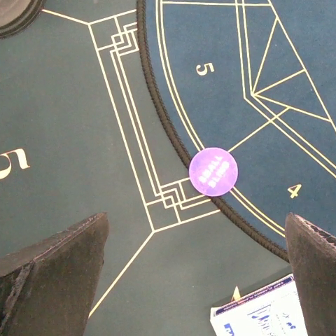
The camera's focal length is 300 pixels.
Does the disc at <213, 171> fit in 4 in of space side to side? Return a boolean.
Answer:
true
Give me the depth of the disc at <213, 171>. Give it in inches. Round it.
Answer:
Close to 11 in.
